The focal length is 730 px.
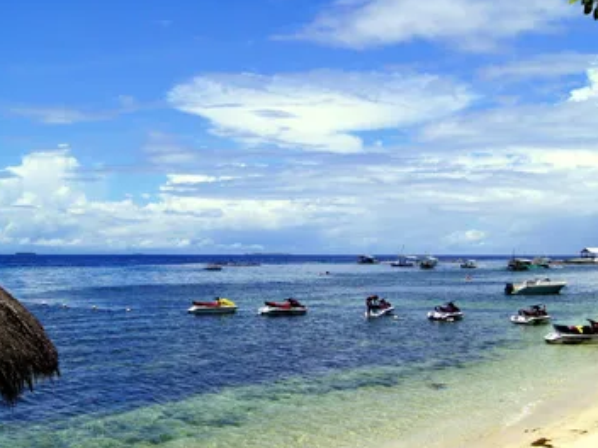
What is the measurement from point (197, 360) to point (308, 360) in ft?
15.0

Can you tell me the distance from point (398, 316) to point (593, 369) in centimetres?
2311

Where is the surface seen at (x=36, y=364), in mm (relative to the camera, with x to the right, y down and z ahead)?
(-2070, 1106, 5610)

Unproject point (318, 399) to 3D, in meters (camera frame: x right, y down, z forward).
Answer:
(0.57, 5.22, 21.44)

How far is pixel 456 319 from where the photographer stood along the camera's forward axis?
44.4 metres

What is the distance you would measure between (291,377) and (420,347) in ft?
33.2

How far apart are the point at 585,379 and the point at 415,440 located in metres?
10.7

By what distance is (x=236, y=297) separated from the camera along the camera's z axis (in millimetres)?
72213

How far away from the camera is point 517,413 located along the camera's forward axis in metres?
19.7

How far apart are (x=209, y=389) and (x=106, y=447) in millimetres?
7622

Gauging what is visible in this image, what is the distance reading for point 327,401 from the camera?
69.4 feet

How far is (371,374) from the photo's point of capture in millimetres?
26032

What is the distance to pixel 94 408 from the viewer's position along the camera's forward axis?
20.3 meters

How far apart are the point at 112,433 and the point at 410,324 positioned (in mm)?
28688

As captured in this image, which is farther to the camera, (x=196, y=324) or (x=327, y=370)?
(x=196, y=324)

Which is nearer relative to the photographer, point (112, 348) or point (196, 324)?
point (112, 348)

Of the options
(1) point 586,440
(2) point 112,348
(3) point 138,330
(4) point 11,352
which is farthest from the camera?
(3) point 138,330

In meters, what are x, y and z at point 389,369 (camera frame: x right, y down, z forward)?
(3.38, 5.44, 27.21)

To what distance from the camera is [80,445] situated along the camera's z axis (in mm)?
16057

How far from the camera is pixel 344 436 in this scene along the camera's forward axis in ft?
55.1

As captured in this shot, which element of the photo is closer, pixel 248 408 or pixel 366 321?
pixel 248 408

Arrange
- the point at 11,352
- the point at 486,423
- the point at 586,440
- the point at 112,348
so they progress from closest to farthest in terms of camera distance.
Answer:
the point at 11,352 → the point at 586,440 → the point at 486,423 → the point at 112,348

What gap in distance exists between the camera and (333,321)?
46571mm
